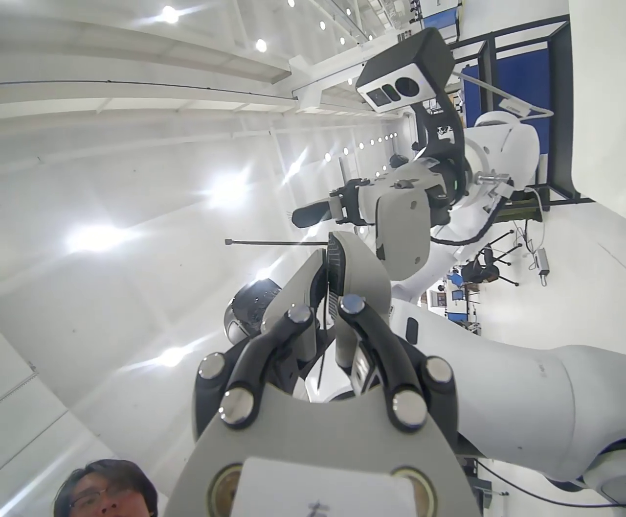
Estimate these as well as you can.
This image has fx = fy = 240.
Prompt: Quick one: depth of the spot at pixel (219, 224) (feet)? Tell me briefly.
Response: Close to 13.1 ft.

Prompt: Does the spot at pixel (436, 393) lie beyond 0.1 ft of the camera?
Response: Yes.

Prompt: Distance of the spot at pixel (569, 140) from the lens (feet)? Tell me briefly.
Response: Maybe 3.5 ft.

Prompt: Give me the range from the camera to the spot at pixel (201, 131). Measure in feet. Tell me briefly.
Response: About 12.2 ft from the camera.

